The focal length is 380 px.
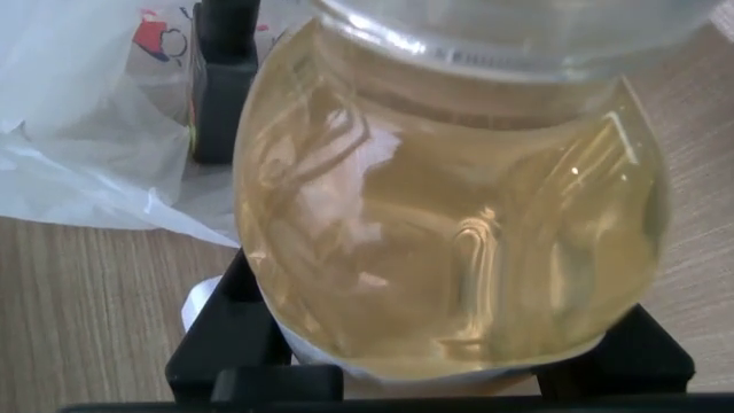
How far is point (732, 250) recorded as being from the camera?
291 millimetres

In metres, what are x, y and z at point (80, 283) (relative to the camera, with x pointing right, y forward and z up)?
(-0.165, 0.215, -0.047)

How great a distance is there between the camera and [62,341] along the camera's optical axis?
0.649 feet

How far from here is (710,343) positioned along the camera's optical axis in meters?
0.302

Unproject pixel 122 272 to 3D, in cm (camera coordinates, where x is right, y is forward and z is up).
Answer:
(-14.9, 22.7, -4.2)

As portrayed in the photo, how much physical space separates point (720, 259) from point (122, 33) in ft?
1.553

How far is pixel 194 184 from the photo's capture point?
269 millimetres

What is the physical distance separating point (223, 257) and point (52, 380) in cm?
10.7

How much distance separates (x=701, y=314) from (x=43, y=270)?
47.1 centimetres

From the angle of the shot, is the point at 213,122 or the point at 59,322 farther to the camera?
the point at 213,122

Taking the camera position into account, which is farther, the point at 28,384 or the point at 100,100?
the point at 100,100

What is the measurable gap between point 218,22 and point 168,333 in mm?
183

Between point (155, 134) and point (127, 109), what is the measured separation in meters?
0.031

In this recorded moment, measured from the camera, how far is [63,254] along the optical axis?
0.219 meters

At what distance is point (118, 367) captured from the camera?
202 mm

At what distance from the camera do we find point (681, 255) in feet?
1.024

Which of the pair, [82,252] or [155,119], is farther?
[155,119]

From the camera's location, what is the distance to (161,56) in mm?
309

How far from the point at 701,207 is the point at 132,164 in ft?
1.423

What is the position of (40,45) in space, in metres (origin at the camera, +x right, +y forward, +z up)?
(-0.178, 0.204, 0.087)

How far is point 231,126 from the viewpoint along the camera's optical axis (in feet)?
0.857
